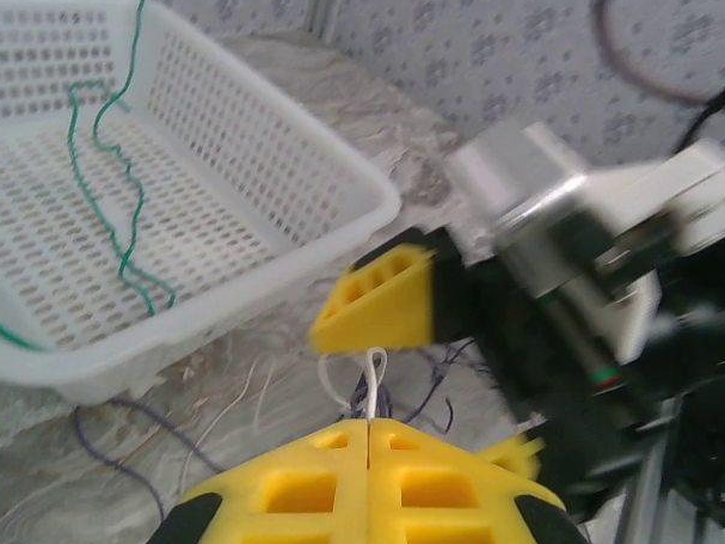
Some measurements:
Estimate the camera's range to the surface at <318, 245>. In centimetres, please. It's about 27.0 centimetres away.
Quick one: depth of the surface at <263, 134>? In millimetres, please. The surface at <263, 134> sits about 390 millimetres away.
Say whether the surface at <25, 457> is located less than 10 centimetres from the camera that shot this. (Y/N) N.
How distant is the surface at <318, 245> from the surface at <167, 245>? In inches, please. The distance is about 6.2 inches.
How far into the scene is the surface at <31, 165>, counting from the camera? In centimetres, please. Close to 37.8 centimetres.
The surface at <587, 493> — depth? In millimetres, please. I'd estimate 138 millimetres.
